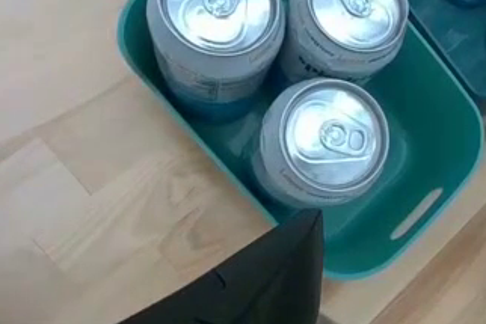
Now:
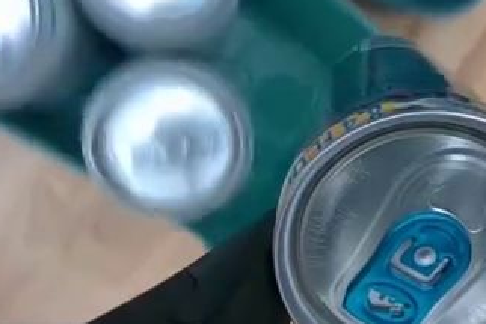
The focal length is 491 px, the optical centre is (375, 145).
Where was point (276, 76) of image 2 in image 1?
hidden
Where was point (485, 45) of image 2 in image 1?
out of view
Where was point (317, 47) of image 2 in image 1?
[414, 123]
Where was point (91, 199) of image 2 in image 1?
[198, 205]
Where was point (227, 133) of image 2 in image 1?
[375, 140]
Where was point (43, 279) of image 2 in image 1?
[135, 267]
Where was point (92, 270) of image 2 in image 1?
[179, 270]
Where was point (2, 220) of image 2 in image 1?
[122, 204]
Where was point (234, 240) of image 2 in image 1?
on the gripper
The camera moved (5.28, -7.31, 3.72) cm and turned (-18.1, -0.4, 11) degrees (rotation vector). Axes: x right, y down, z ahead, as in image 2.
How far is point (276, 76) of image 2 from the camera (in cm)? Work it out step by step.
Same point in image 1: hidden, so can't triangulate
Depth by eye ≈ 31.5 cm
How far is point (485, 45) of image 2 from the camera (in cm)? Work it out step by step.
Same point in image 1: out of view, so can't triangulate
Depth by eye ≈ 36.6 cm
